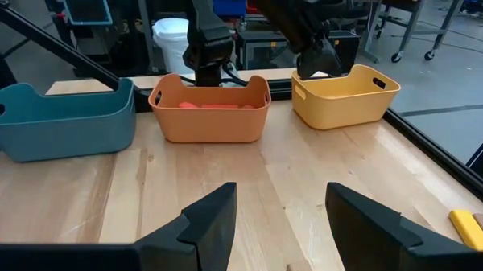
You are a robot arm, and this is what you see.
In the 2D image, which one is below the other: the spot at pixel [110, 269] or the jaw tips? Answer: the spot at pixel [110, 269]
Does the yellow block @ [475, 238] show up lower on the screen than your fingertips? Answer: yes
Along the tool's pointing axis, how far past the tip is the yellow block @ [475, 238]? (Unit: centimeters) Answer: about 16.7 cm
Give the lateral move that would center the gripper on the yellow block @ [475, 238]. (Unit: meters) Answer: right 0.260 m
